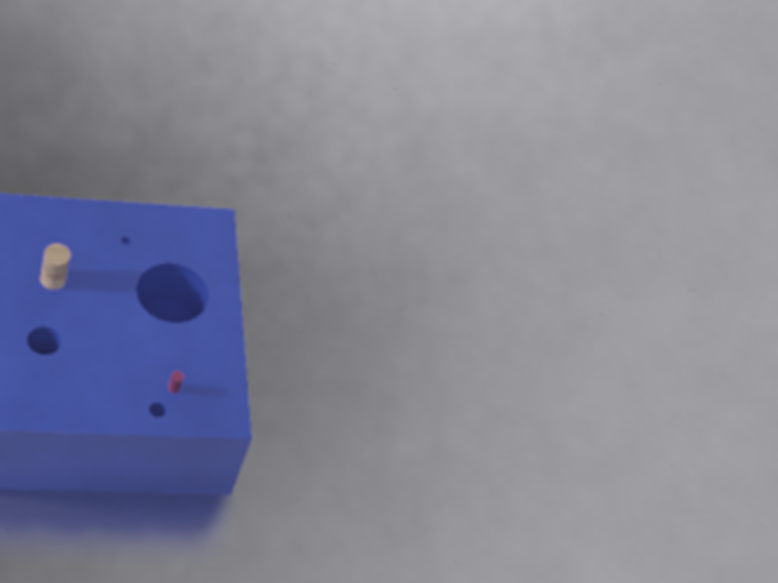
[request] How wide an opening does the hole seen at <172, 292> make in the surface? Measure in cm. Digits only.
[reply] 4.3
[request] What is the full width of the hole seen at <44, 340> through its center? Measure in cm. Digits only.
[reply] 2.0
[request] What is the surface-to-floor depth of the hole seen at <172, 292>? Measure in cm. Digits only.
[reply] 3.8
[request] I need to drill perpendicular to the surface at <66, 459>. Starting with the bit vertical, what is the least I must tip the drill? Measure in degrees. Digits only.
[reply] 90
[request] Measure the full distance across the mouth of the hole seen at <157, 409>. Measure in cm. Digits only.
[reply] 1.0
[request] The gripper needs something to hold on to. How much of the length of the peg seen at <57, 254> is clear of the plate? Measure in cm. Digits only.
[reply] 2.5
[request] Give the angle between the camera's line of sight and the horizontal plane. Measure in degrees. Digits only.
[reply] 52
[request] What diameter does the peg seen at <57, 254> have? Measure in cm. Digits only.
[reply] 1.4
